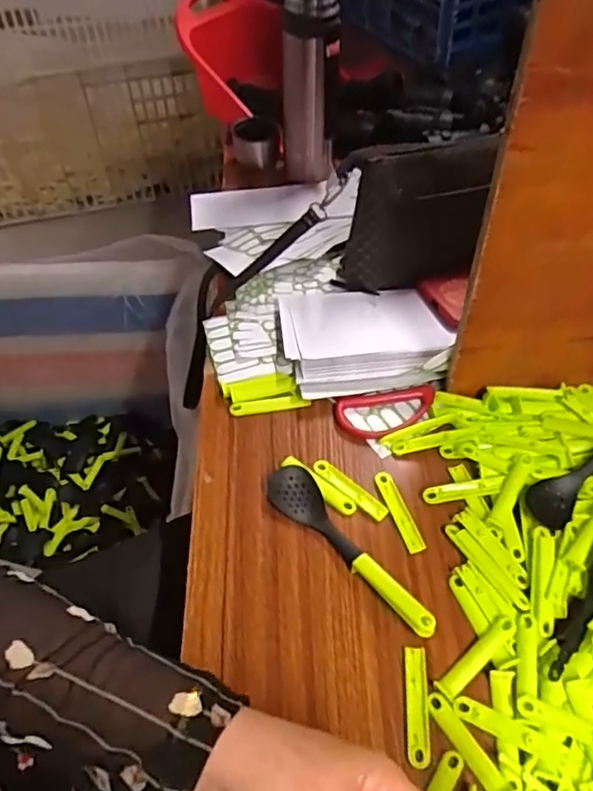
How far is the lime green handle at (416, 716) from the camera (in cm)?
41.6
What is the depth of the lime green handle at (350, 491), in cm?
52.8
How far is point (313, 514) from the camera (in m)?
0.469
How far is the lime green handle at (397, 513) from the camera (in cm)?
51.3
